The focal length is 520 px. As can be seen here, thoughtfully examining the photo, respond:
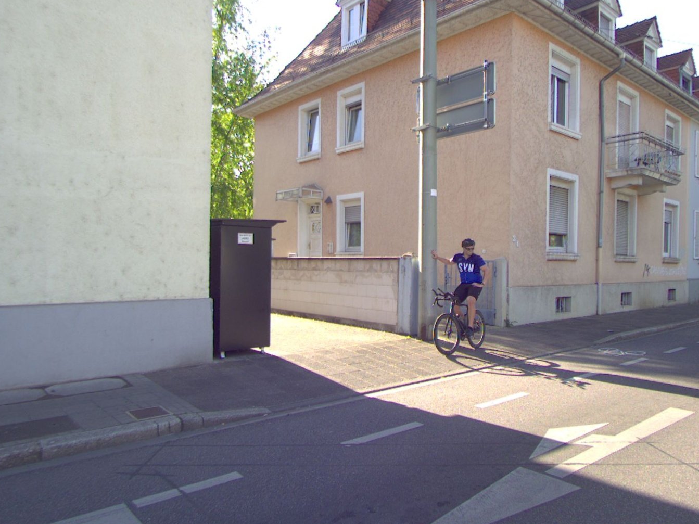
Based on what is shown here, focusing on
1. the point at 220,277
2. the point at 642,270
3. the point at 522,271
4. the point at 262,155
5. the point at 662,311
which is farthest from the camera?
the point at 262,155

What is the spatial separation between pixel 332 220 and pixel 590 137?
26.4 feet

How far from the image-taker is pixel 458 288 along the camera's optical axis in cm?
926

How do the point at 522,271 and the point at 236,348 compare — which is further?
the point at 522,271

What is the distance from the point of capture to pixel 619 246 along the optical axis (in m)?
16.7

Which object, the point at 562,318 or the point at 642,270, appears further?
the point at 642,270

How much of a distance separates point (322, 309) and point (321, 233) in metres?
6.02

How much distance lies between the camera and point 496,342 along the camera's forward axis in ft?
32.3

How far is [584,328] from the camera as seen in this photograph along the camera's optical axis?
11.9 metres

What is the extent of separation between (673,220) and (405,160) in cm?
1211

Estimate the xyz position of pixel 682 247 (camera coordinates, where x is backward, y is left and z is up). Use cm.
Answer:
(-1994, -1266, 54)

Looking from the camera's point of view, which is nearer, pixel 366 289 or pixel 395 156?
pixel 366 289

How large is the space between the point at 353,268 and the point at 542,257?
5.16 metres

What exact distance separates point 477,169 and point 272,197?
9336 millimetres

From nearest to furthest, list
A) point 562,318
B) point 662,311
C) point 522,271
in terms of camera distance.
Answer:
1. point 522,271
2. point 562,318
3. point 662,311

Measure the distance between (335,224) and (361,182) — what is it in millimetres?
1751

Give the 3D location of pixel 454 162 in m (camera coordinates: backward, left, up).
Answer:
(-13.45, -2.70, 2.49)

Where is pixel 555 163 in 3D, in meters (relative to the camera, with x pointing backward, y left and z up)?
(-13.49, -5.31, 2.45)

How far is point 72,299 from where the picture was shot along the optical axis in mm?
6054

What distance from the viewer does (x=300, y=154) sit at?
1847 cm

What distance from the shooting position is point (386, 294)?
1043cm

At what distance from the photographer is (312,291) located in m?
12.3

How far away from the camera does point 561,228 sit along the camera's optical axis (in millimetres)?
14178
